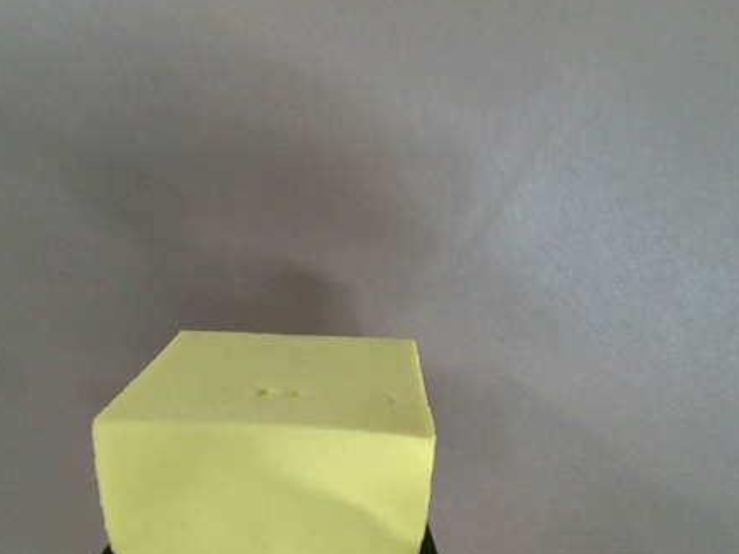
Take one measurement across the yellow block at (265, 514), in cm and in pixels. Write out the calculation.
Real size ≈ 5.9 cm
Edges: (105, 514), (426, 514)
Apparent size = 426 - 105 = 321 px
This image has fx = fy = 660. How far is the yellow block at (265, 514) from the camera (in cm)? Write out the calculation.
Distance from the camera = focal length × real size / apparent size = 660 × 5.9 / 321 = 12.1 cm
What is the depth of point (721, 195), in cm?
21.1
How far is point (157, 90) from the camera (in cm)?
22.5
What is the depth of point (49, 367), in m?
0.248
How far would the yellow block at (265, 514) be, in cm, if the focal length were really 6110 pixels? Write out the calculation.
Distance from the camera = focal length × real size / apparent size = 6110 × 5.9 / 321 = 112.3 cm
